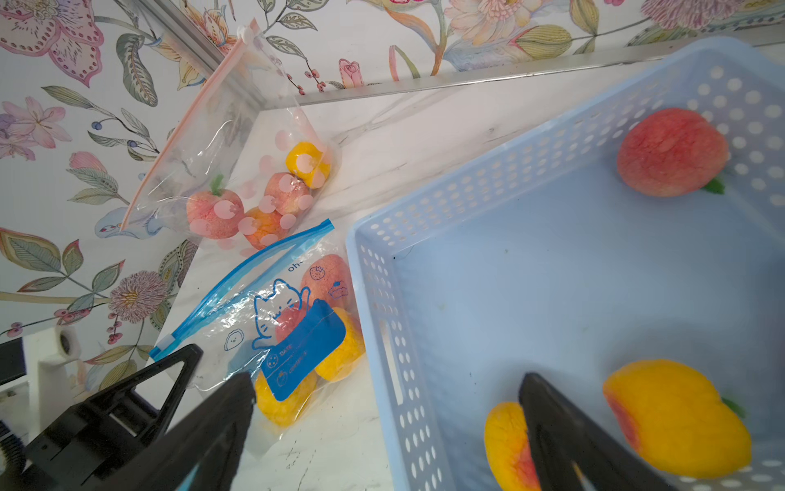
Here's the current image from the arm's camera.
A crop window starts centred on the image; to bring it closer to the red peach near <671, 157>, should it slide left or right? Right
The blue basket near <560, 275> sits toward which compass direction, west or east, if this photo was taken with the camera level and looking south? West
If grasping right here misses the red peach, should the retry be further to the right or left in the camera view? Right
